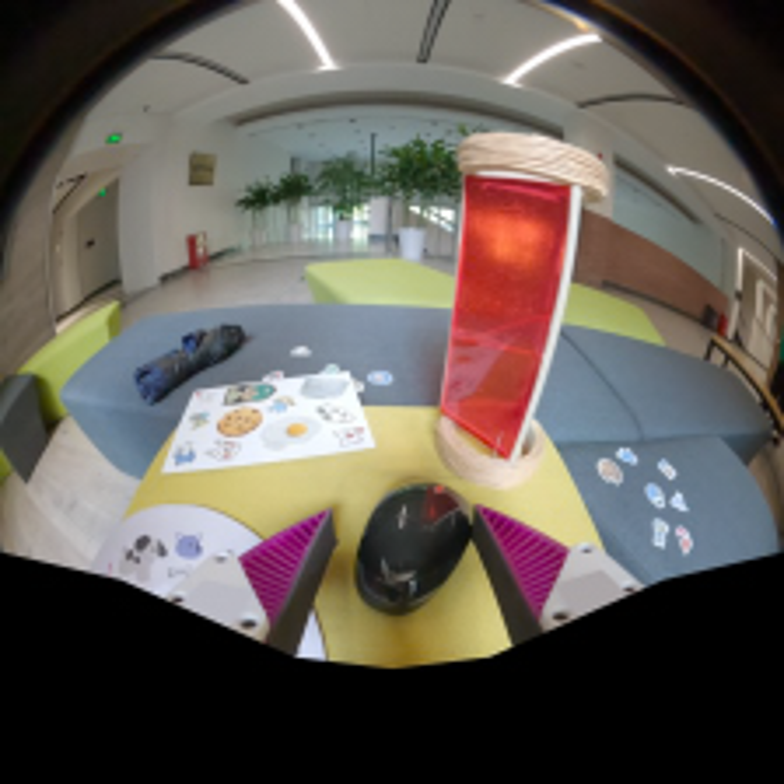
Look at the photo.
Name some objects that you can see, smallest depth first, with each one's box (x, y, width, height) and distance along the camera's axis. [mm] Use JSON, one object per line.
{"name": "small cartoon sticker", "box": [172, 441, 24, 25], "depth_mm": 248}
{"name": "small cartoon sticker", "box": [206, 441, 36, 21], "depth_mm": 258}
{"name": "small cartoon sticker", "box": [332, 427, 32, 21], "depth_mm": 287}
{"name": "white sticker sheet", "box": [164, 371, 210, 101], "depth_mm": 290}
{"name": "small cartoon sticker", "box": [598, 458, 25, 28], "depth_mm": 311}
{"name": "dark blue folded umbrella", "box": [133, 326, 112, 76], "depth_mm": 459}
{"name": "green upholstered bench", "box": [304, 259, 361, 87], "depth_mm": 968}
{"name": "green potted plant", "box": [378, 136, 84, 126], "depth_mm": 2868}
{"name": "red fire extinguisher box", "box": [186, 231, 24, 39], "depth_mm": 3756}
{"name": "green potted plant", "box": [234, 178, 42, 70], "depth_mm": 4705}
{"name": "green potted plant", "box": [273, 172, 42, 70], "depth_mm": 4737}
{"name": "green potted plant", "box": [315, 154, 56, 88], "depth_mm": 4792}

